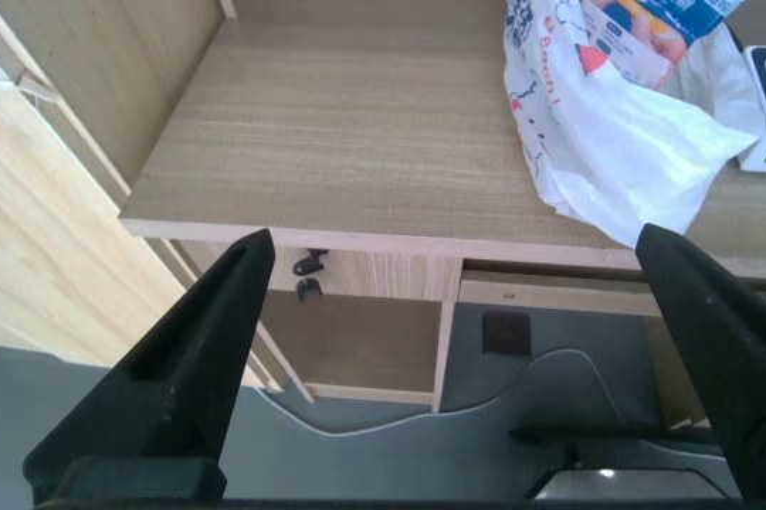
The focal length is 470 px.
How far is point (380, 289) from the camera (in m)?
0.521
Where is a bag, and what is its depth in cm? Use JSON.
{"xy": [629, 150], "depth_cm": 34.3}
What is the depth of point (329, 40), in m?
0.558
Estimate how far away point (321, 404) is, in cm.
102.5
